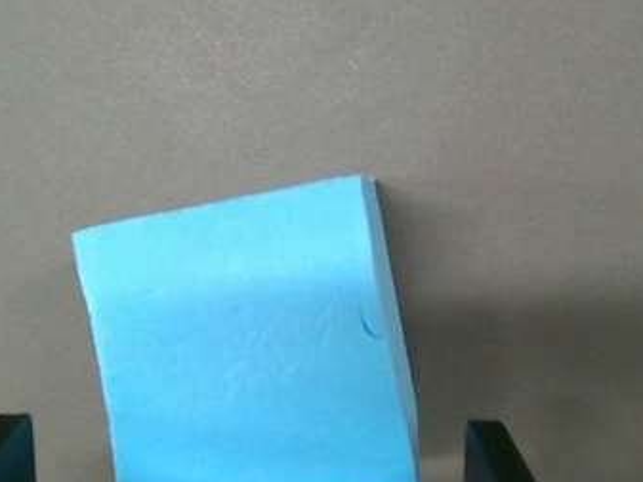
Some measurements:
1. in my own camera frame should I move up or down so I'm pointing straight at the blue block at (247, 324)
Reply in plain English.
To face the blue block at (247, 324) head-on, the arm should shift in its camera frame up.
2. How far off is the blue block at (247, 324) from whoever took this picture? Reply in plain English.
From the lens, the blue block at (247, 324) is about 13.6 cm away.
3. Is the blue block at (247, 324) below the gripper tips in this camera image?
No.
